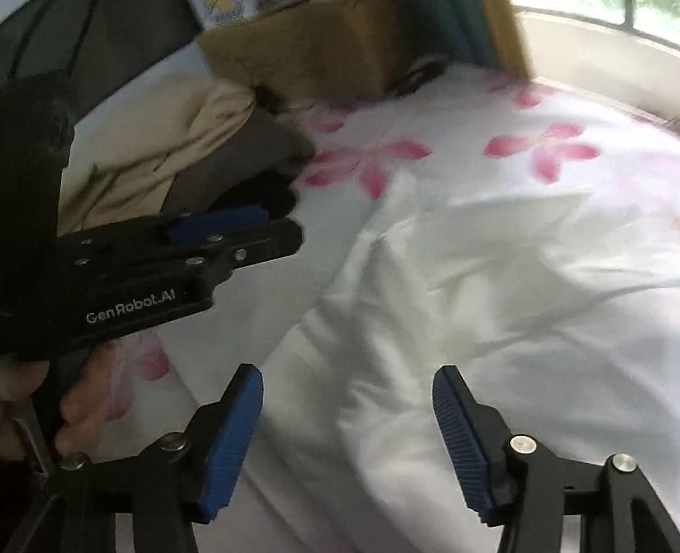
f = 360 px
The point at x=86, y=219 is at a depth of 26.5cm.
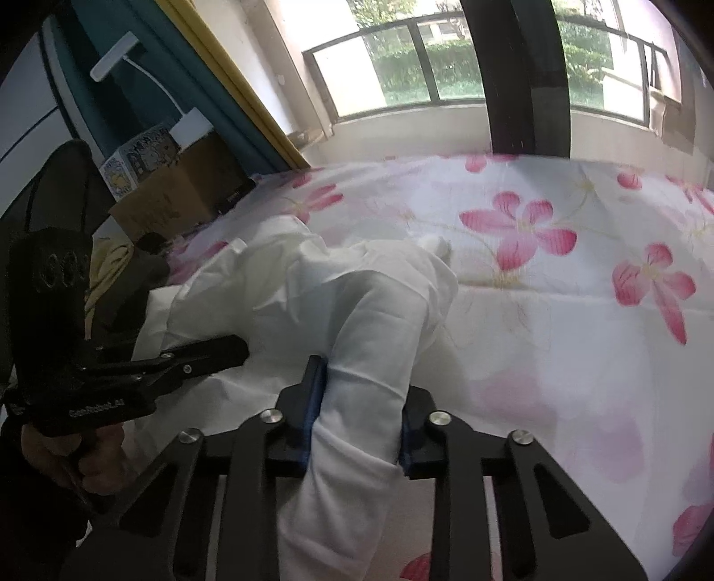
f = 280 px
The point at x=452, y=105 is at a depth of 124.4cm.
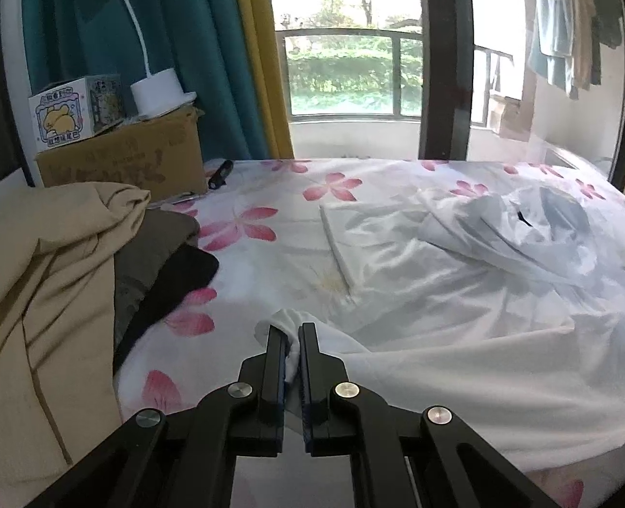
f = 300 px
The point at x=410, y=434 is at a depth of 6.3cm.
